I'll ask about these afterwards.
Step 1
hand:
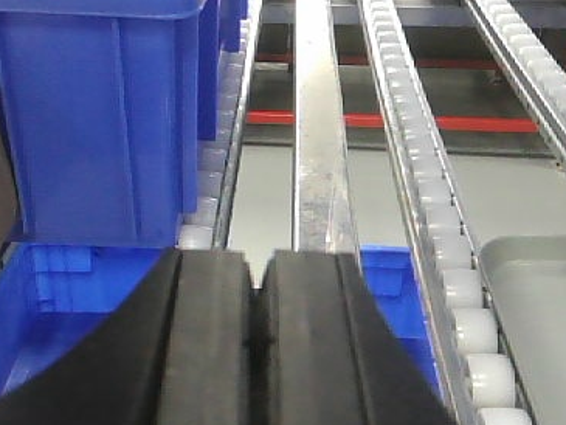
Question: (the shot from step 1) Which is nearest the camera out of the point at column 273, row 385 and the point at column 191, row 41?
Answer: point at column 273, row 385

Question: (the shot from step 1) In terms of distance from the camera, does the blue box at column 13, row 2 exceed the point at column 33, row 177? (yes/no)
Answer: no

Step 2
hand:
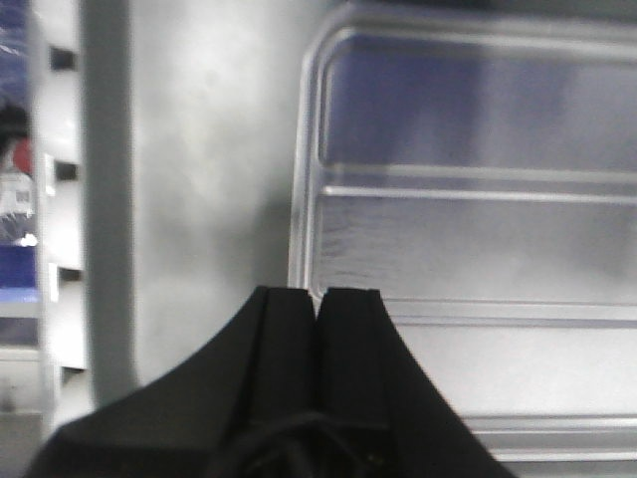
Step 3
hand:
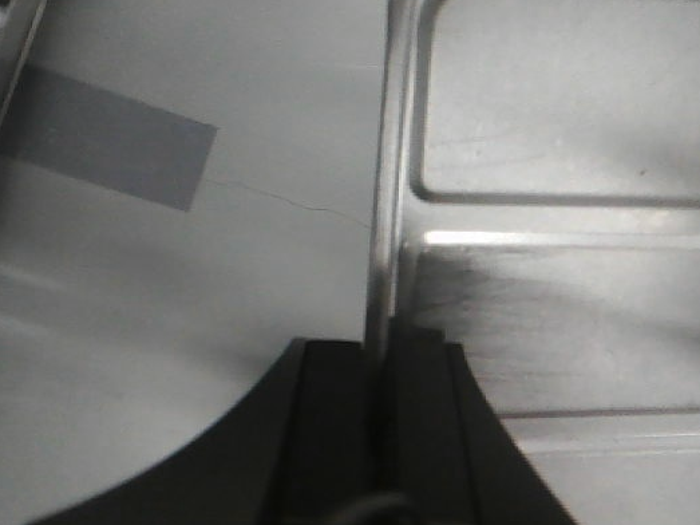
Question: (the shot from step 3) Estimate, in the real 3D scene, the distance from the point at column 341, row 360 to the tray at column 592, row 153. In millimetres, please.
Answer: 74

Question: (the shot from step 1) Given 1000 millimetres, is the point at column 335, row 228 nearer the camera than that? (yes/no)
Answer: yes

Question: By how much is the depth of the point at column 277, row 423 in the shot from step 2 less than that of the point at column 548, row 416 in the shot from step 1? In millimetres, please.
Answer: 327

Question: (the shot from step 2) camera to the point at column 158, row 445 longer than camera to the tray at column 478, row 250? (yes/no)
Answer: no

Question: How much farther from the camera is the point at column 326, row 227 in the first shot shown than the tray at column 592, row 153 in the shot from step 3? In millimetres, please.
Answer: 349

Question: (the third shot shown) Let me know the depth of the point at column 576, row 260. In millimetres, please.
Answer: 144

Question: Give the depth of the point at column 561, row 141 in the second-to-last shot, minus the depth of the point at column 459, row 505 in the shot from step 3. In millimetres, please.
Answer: 95

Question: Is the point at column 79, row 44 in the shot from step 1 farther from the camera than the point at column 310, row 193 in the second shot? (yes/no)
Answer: yes

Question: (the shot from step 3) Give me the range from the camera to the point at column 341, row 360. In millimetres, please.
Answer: 109

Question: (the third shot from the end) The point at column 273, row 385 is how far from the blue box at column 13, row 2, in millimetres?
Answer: 335

